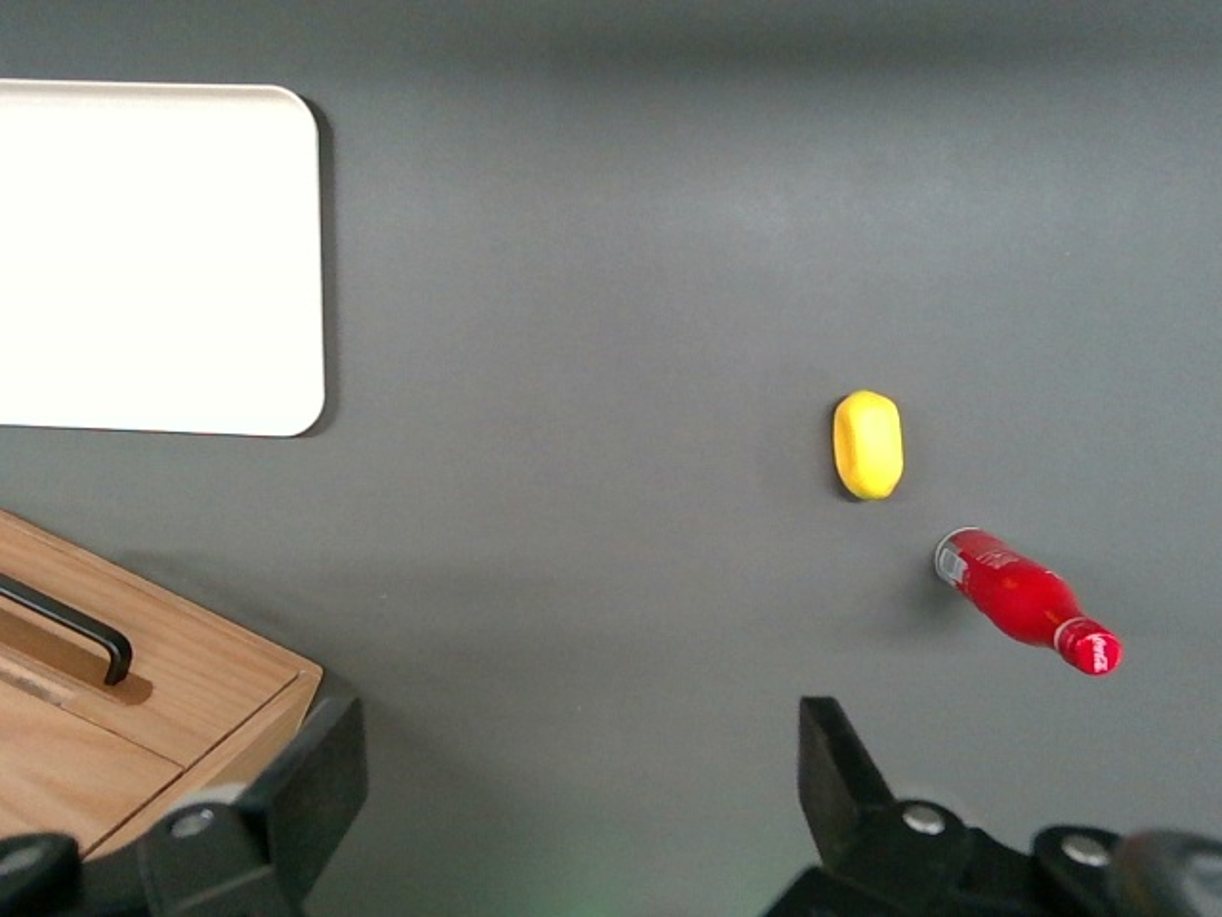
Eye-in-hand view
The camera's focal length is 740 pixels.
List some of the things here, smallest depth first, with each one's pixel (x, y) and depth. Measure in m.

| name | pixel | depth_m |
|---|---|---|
| red bottle | [1022, 597] | 0.457 |
| wooden drawer cabinet | [205, 700] | 0.509 |
| yellow soap bar | [867, 426] | 0.527 |
| white tray | [161, 243] | 0.567 |

